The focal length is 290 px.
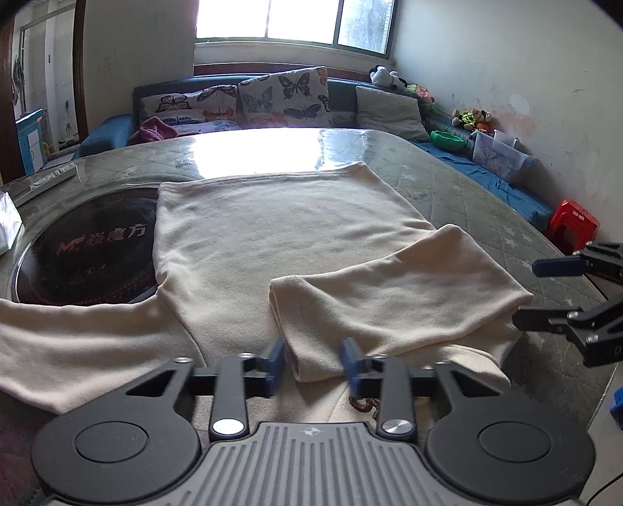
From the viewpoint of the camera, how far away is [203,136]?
0.498 metres

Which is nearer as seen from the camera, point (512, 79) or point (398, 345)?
point (398, 345)

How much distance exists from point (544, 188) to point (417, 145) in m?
1.005

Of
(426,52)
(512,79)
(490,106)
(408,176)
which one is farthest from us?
(426,52)

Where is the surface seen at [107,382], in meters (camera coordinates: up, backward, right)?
(-0.064, -0.130, -0.121)

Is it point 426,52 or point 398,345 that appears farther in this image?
point 426,52

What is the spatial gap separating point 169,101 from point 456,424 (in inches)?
73.98

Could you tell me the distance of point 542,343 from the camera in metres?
0.197

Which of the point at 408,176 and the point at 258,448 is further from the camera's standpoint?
the point at 408,176

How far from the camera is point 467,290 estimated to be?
0.705 feet

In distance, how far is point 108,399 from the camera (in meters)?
0.061

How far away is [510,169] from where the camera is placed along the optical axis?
1.523 meters

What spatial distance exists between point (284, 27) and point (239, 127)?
1.539 meters

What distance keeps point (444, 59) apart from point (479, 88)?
1.642 ft

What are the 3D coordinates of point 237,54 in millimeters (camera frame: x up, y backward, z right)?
(1890, -1897, -652)

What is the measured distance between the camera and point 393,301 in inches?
8.27

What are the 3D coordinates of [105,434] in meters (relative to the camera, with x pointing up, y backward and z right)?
(-0.039, -0.048, -0.050)

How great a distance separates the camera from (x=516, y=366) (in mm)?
178

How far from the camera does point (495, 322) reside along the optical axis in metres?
0.192

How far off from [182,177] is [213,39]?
2.499 metres

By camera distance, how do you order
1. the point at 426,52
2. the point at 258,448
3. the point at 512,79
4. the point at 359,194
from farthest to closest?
the point at 426,52 → the point at 512,79 → the point at 359,194 → the point at 258,448

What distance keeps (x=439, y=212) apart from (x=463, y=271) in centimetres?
15.5

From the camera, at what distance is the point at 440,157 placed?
1658 millimetres
